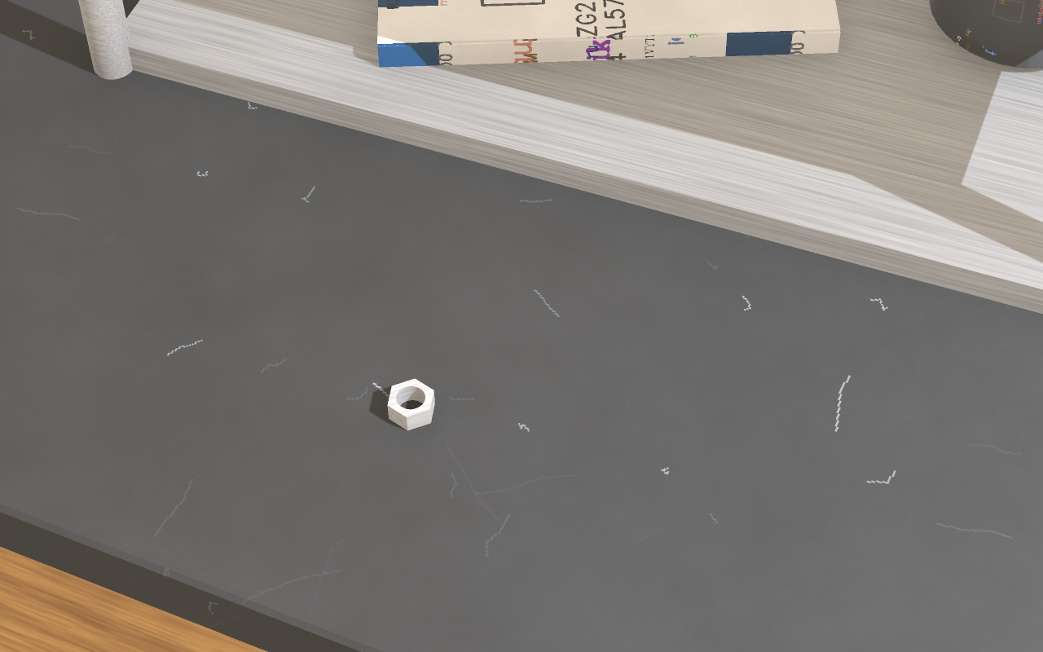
* **the point at (x=756, y=557) to the nut near (x=407, y=394) dist:** 15 centimeters
* **camera range to the nut near (x=407, y=394):** 84 centimeters
* **depth reading for the point at (x=424, y=159):** 92 centimeters
* **depth of the point at (x=224, y=59):** 94 centimeters
